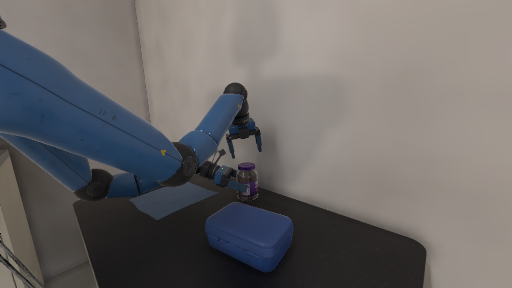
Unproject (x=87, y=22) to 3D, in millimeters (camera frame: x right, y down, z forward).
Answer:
(-1161, -837, 1346)

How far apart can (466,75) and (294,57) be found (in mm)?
438

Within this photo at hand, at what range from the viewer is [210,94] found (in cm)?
104.5

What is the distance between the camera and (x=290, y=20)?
66.7cm

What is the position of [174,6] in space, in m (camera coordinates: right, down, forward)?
(-0.480, -0.810, 1.152)

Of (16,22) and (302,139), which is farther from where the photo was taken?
(16,22)

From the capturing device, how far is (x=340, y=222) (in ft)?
1.985

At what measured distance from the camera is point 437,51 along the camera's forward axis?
438mm

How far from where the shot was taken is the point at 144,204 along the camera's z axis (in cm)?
76.5

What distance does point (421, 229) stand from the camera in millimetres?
509

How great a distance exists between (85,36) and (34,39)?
25.7cm

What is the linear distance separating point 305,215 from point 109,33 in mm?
1809

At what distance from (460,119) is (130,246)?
864mm

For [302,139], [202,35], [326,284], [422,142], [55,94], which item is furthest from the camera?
[202,35]

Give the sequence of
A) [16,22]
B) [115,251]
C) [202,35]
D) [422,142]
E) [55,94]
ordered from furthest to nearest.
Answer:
[16,22]
[202,35]
[115,251]
[422,142]
[55,94]

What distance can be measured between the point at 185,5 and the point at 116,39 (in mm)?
775

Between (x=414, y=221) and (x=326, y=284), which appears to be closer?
(x=326, y=284)

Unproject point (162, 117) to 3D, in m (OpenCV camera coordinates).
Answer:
(-0.726, -0.206, 1.518)

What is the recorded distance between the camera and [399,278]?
405 mm

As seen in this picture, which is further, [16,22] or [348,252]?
[16,22]

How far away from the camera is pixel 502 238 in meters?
0.416

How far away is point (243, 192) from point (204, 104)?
585mm

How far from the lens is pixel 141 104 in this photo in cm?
163.9
